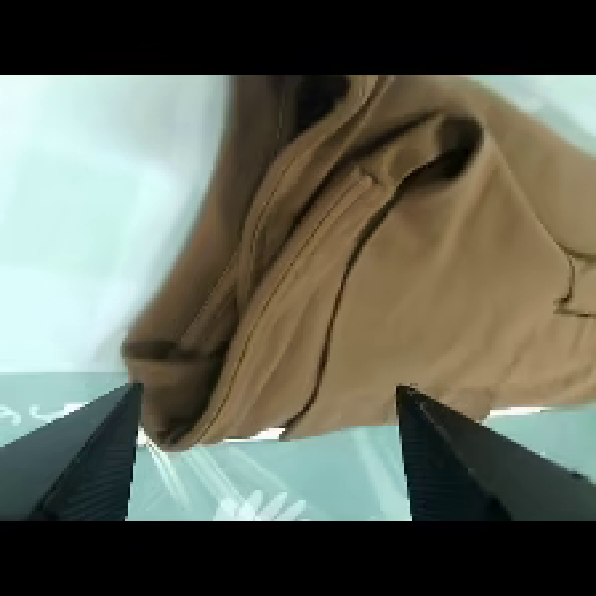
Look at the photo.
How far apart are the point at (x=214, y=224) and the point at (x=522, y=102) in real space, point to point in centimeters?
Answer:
They're about 18.2cm apart.
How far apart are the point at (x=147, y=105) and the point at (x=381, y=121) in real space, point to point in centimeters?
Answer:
They're about 10.3cm apart.
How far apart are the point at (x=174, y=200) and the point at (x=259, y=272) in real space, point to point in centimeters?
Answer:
They're about 4.9cm apart.
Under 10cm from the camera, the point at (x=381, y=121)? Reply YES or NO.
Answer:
NO
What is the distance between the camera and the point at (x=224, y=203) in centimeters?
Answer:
About 24.4cm.
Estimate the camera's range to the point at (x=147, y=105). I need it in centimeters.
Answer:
About 20.9cm.
